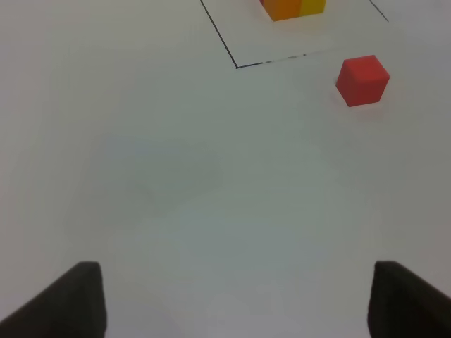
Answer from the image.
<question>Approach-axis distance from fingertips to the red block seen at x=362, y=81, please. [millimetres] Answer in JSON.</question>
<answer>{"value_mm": 369}</answer>
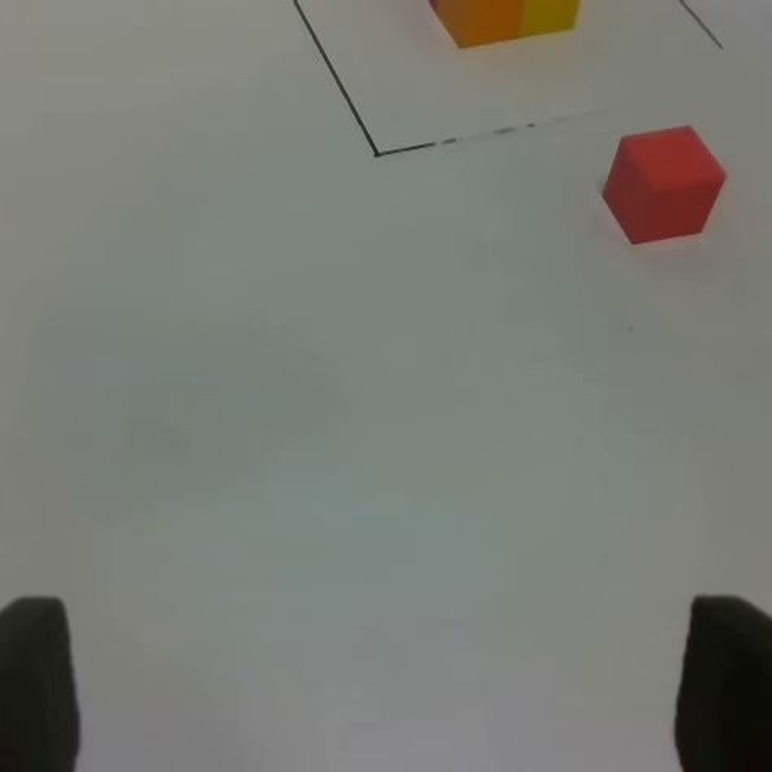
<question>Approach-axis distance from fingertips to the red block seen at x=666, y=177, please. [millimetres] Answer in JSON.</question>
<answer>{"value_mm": 374}</answer>
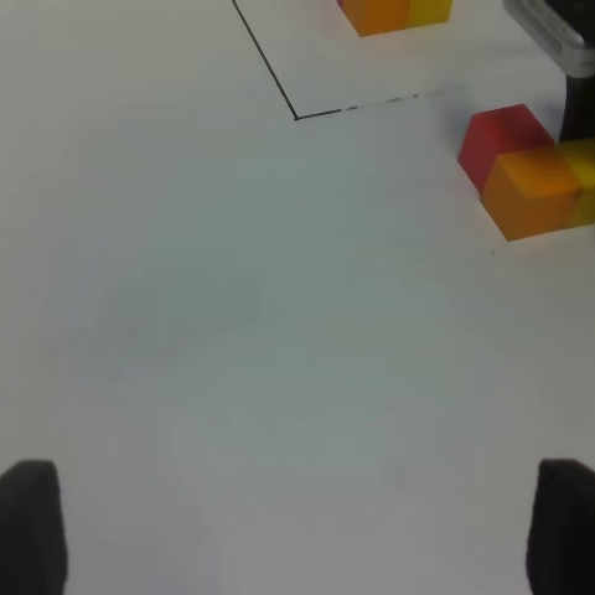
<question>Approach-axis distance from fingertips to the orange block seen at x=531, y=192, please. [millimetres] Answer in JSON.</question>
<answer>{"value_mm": 330}</answer>
